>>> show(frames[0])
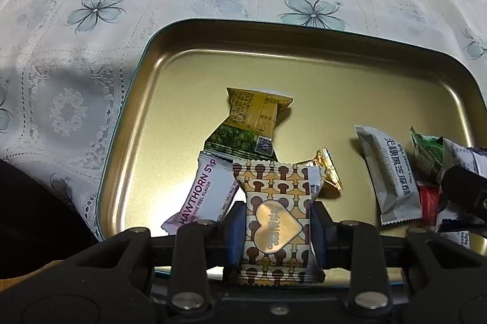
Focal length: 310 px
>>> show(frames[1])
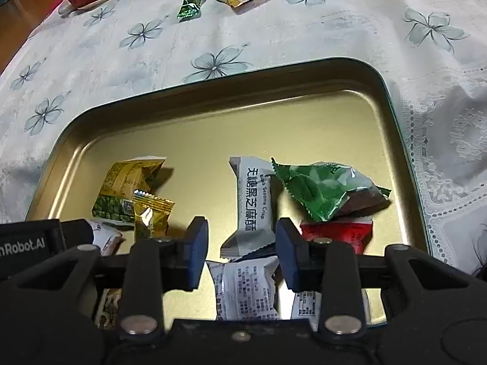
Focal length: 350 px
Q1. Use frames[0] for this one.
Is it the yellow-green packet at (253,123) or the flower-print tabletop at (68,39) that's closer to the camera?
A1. Comparing how far the yellow-green packet at (253,123) and the flower-print tabletop at (68,39) are from the camera, the nearer is the yellow-green packet.

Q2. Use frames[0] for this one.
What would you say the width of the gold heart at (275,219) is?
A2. The gold heart at (275,219) measures 2.1 cm across.

